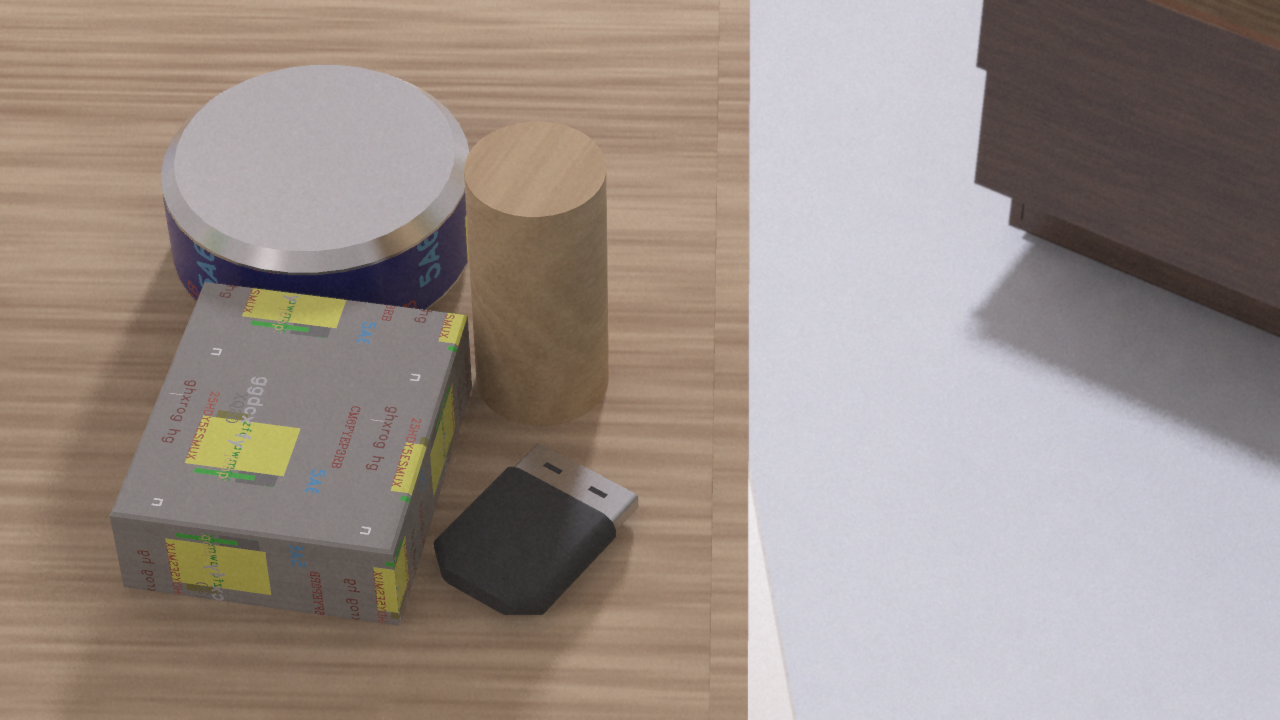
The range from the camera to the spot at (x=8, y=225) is 32.7 inches.
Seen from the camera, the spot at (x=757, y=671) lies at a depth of 50.9 inches.
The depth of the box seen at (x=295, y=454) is 28.7 inches.
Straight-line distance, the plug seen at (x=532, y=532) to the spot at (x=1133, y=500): 75.5 inches.
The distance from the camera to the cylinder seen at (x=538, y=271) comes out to 28.9 inches.
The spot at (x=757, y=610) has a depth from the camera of 51.9 inches.
